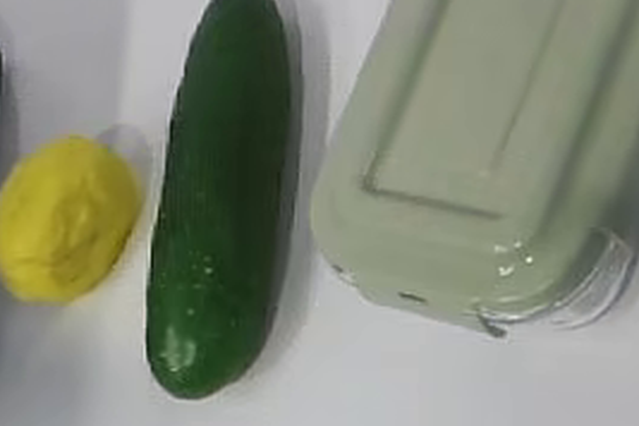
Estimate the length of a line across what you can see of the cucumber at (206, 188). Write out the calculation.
Actual span ≈ 4.0 cm
Endpoints: (163, 184), (280, 197)
Span in pixels = sqrt((280 - 163)^2 + (197 - 184)^2) = 118 px
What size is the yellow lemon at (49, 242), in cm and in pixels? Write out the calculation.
Actual span ≈ 6.5 cm
Endpoints: (22, 298), (99, 144)
Span in pixels = sqrt((99 - 22)^2 + (298 - 144)^2) = 172 px
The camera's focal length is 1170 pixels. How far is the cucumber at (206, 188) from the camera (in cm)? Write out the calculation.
Depth = focal length * actual span / span in pixels = 1170 * 4.0 / 118 = 39.7 cm
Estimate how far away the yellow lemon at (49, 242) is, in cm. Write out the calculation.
Depth = focal length * actual span / span in pixels = 1170 * 6.5 / 172 = 44.2 cm
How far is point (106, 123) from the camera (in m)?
0.486
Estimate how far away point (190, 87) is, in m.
0.420
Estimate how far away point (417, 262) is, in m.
0.327
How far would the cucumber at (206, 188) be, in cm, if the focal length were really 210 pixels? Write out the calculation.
Depth = focal length * actual span / span in pixels = 210 * 4.0 / 118 = 7.1 cm
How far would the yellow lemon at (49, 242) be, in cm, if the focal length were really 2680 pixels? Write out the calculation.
Depth = focal length * actual span / span in pixels = 2680 * 6.5 / 172 = 101.3 cm
